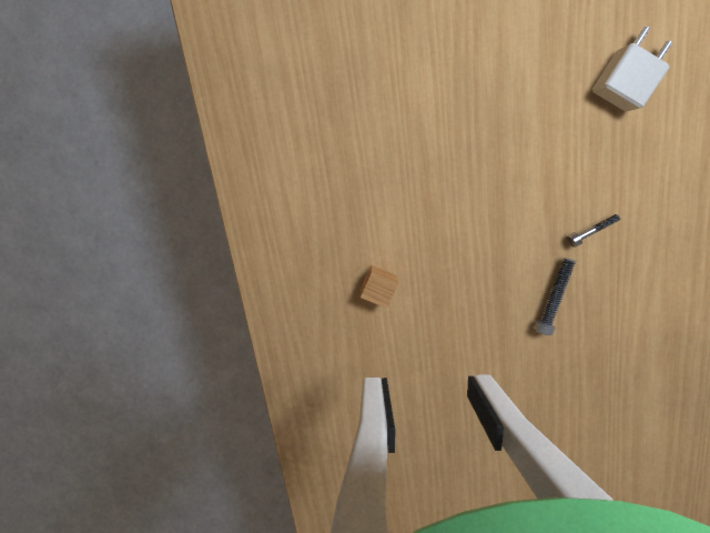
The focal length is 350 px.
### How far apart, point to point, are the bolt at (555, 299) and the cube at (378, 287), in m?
0.145

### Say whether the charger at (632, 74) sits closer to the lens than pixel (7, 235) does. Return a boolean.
true

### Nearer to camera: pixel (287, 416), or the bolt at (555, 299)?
bolt at (555, 299)

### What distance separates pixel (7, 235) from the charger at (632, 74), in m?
1.308

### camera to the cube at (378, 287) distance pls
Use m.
0.276

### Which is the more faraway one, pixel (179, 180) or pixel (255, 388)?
pixel (255, 388)

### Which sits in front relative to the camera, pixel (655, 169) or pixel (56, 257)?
pixel (655, 169)

